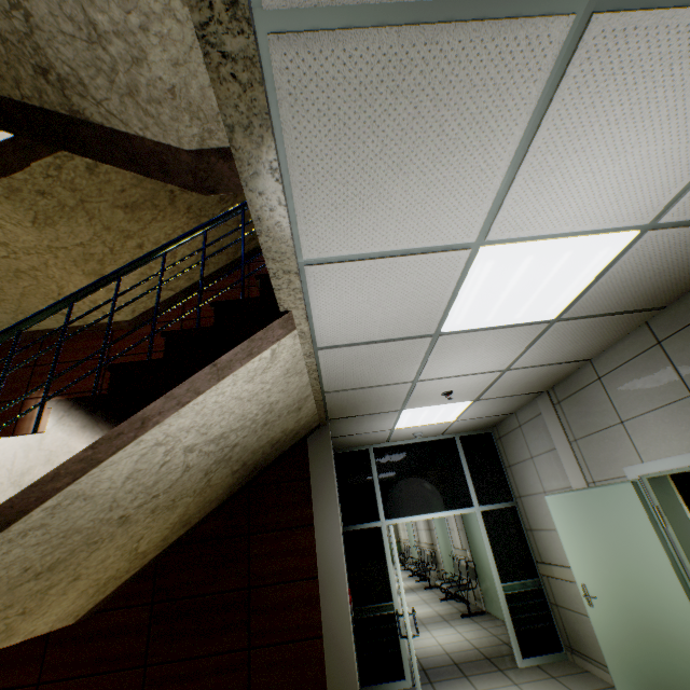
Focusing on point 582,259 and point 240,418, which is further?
point 240,418

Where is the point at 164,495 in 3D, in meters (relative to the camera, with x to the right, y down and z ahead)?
(-1.42, 1.18, 2.71)

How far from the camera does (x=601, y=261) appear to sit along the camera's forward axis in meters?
2.21

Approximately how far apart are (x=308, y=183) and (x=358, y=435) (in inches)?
179

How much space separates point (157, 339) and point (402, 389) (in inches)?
144

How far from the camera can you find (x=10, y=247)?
3627 millimetres

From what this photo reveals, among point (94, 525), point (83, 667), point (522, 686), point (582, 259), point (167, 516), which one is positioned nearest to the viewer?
point (582, 259)

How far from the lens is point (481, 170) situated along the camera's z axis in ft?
4.91

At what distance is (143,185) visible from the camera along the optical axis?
3865 millimetres

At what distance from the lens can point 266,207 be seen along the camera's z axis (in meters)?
1.42

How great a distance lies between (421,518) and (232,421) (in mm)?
4402

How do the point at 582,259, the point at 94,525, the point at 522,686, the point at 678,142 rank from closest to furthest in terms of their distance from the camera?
the point at 678,142, the point at 582,259, the point at 94,525, the point at 522,686

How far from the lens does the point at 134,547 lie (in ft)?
9.98

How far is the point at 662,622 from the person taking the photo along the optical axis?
125 inches

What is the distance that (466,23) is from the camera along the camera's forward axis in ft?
3.41

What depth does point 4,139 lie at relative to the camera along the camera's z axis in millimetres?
2896

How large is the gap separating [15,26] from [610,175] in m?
2.53

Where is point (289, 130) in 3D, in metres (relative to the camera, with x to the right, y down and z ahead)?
(-0.20, -0.77, 1.25)

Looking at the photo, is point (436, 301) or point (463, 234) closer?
point (463, 234)

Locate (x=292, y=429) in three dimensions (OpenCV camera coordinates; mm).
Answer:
(-565, 915, 3729)

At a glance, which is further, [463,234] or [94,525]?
[94,525]

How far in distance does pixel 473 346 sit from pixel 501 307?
2.01 feet

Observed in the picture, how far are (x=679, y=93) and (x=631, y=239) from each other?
92 cm
